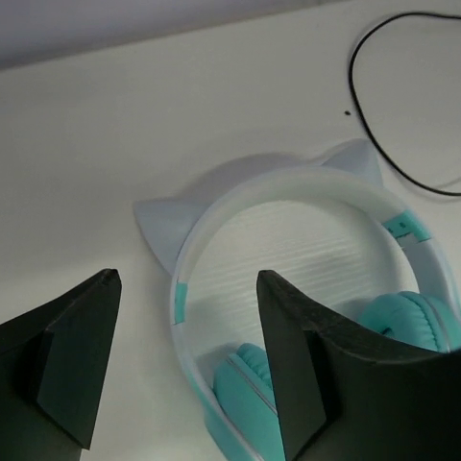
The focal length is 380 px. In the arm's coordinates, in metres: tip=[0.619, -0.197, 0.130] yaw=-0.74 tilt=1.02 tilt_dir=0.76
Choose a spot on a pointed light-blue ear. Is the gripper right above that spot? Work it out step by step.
Pointed light-blue ear: at (165, 221)
Going straight down, the gripper lands at: (178, 278)
Offset right in the picture ≈ -0.007 m
Offset up in the picture ≈ 0.039 m
Picture right, in the arm's axes = (cos(yaw), sin(yaw)) = (cos(-0.74), sin(-0.74)) = (0.738, -0.674)
Picture up, in the arm's axes = (-sin(yaw), cos(yaw)) = (0.674, 0.738)
Move = offset right * picture right + offset up * picture up = -0.007 * (0.738, -0.674) + 0.039 * (0.674, 0.738) = (0.021, 0.034) m
New position = tip + move = (0.619, -0.197) + (0.021, 0.034) = (0.640, -0.163) m
Distance to move = sqrt(0.021^2 + 0.034^2) = 0.040 m
Lined up (within 0.02 m)? 0.040 >= 0.02, so no
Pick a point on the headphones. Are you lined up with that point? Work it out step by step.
Headphones: at (425, 319)
Going straight down, the gripper lands at: (178, 278)
Offset right in the picture ≈ 0.136 m
Offset up in the picture ≈ -0.024 m
Picture right, in the arm's axes = (cos(yaw), sin(yaw)) = (cos(-0.74), sin(-0.74)) = (0.738, -0.674)
Picture up, in the arm's axes = (-sin(yaw), cos(yaw)) = (0.674, 0.738)
Move = offset right * picture right + offset up * picture up = 0.136 * (0.738, -0.674) + (-0.024) * (0.674, 0.738) = (0.084, -0.109) m
New position = tip + move = (0.619, -0.197) + (0.084, -0.109) = (0.703, -0.306) m
Distance to move = sqrt(0.084^2 + (-0.109)^2) = 0.138 m
Lined up (within 0.02 m)? 0.138 >= 0.02, so no
